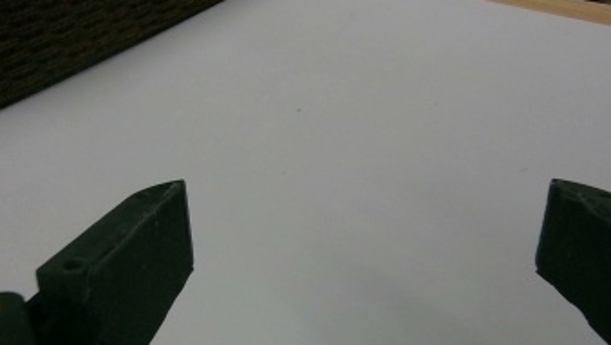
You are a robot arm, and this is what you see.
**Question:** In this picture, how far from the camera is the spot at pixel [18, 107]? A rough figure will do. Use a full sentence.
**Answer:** The spot at pixel [18, 107] lies at roughly 0.37 meters from the camera.

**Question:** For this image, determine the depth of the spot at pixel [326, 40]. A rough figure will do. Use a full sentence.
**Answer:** The z-distance from the camera to the spot at pixel [326, 40] is 0.39 meters.

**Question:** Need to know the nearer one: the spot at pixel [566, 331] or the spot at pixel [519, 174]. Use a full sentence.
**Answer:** Looking at the spot at pixel [566, 331] and the spot at pixel [519, 174], what sits nearer the lens is the spot at pixel [566, 331].

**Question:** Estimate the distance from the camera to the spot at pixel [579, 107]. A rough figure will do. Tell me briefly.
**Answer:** The spot at pixel [579, 107] sits 0.27 meters from the camera.

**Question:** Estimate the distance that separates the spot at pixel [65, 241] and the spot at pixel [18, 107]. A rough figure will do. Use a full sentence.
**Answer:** The direct distance between the spot at pixel [65, 241] and the spot at pixel [18, 107] works out to 0.20 meters.

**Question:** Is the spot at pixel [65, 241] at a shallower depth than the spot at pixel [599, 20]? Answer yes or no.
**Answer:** Yes.

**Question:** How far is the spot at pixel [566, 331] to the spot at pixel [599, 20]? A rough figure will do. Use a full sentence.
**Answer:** Going straight from the spot at pixel [566, 331] to the spot at pixel [599, 20] covers 0.35 meters.

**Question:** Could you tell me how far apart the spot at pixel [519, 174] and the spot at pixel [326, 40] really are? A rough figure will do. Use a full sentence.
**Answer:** A string stretched from the spot at pixel [519, 174] to the spot at pixel [326, 40] would measure 0.23 meters.

